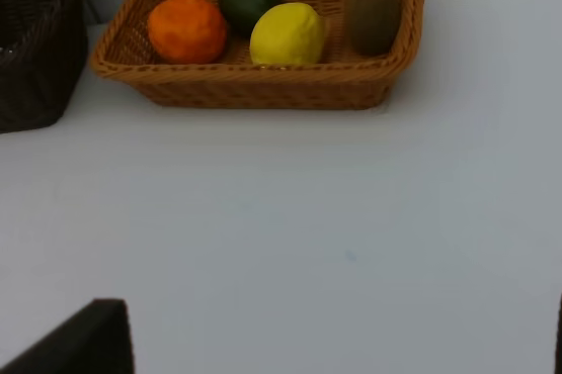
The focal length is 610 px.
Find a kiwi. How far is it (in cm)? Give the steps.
Position in the image: (372, 11)
Edge pixels: (344, 15), (400, 15)
Size in the image = 400 - 344 = 56 px
True size ~ 5.4 cm
Depth = focal length * true size / size in the image = 610 * 5.4 / 56 = 58.8 cm
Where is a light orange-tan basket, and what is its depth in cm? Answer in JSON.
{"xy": [349, 80], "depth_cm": 49.0}
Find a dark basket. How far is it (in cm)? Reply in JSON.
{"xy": [44, 39], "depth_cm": 56.4}
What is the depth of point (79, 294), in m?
0.460
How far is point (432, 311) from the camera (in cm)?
40.7
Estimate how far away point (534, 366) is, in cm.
37.2
